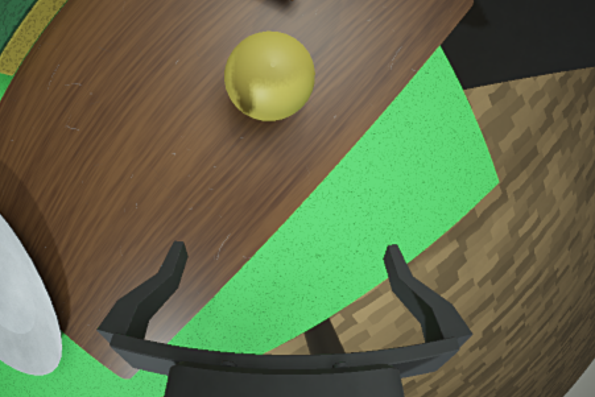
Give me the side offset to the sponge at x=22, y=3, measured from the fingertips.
left 21.0 cm
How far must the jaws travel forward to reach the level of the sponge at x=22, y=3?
9.4 cm
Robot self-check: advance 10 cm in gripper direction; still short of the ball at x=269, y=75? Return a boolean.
false
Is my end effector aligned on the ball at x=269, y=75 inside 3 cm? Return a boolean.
false
